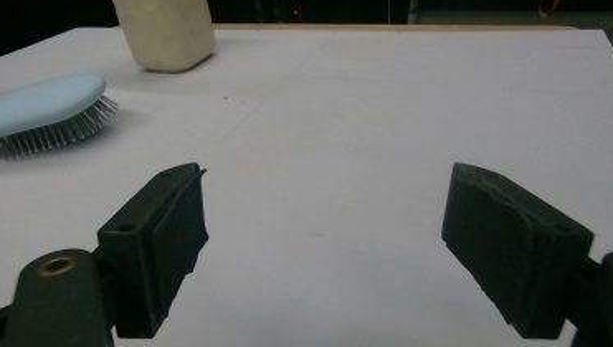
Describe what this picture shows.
Two dark gripper jaws are held open over a white tabletop, with a light blue hairbrush and the lower part of a cream-coloured container at the upper left.
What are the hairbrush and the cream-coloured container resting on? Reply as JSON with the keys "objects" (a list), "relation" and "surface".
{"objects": ["hairbrush", "cream-coloured container"], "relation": "on", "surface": "white tabletop"}
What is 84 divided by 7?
84 divided by 7 is 12.
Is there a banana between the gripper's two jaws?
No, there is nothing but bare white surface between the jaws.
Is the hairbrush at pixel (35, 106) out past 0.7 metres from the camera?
nope
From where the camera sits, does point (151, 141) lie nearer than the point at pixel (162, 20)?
yep
